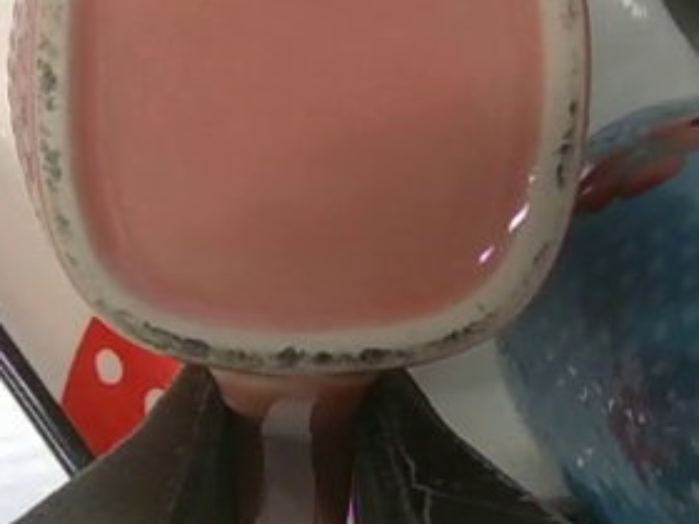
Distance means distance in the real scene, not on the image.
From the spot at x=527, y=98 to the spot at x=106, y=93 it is 4 centimetres.
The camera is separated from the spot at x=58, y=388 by 20 centimetres.
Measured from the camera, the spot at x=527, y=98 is 10 centimetres away.
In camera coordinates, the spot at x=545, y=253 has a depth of 10 centimetres.
